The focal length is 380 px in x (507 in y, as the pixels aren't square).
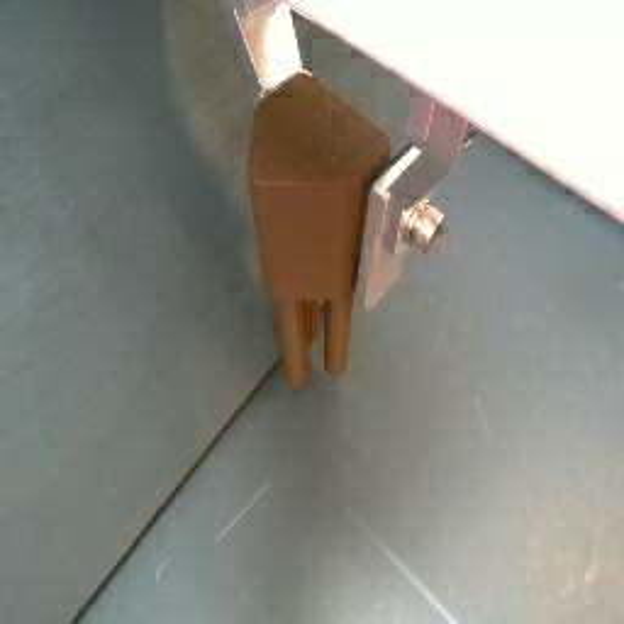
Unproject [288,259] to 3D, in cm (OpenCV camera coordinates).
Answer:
(-0.5, -1.4, 12.8)

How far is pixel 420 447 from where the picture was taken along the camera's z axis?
0.188 metres

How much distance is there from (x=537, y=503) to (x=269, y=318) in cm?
14.4

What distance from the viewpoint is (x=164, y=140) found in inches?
6.32

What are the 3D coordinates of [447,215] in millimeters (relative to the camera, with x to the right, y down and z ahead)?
(97, -50, 258)

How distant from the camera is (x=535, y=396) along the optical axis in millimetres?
201

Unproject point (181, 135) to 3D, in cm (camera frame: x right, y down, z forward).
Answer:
(-5.3, -5.8, 16.5)

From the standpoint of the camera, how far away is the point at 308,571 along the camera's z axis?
0.532ft

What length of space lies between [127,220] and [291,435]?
0.340 ft

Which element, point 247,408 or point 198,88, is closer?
point 198,88

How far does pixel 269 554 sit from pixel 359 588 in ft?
0.130

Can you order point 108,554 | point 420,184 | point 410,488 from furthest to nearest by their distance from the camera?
point 410,488, point 108,554, point 420,184

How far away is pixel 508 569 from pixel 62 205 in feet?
0.697

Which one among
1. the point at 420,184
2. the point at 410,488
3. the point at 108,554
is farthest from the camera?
the point at 410,488

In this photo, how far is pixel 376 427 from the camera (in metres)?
0.191

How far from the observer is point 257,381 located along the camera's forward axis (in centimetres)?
19.0

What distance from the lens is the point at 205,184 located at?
0.172 m

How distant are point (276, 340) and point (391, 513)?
8.2 cm

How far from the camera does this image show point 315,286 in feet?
0.443

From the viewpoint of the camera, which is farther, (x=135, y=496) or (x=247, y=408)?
(x=247, y=408)

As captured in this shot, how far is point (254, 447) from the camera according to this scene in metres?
0.185

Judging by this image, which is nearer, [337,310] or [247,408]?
[337,310]

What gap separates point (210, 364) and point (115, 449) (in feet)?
0.153
